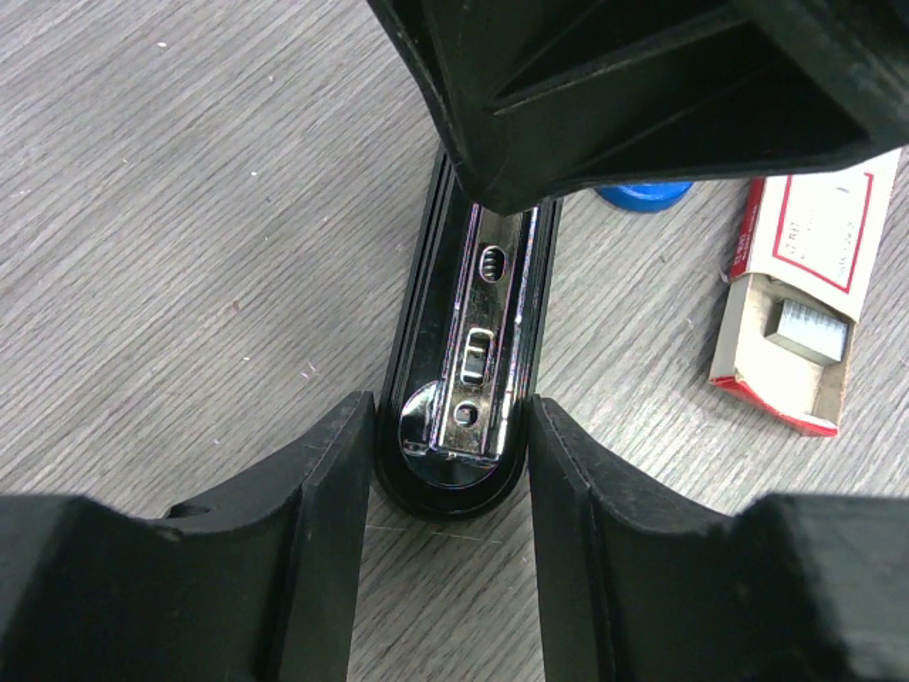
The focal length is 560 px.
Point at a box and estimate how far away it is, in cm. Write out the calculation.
Position in the image: (806, 249)
Edge pixels: (731, 266), (864, 295)
Size in pixels = √((864 - 731)² + (295 - 266)²) = 136 px
Actual size ≈ 3.8 cm
Distance = focal length · actual size / size in pixels = 560 · 3.8 / 136 = 15.6 cm
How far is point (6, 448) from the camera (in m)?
0.14
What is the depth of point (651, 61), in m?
0.07
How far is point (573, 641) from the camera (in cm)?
8.8
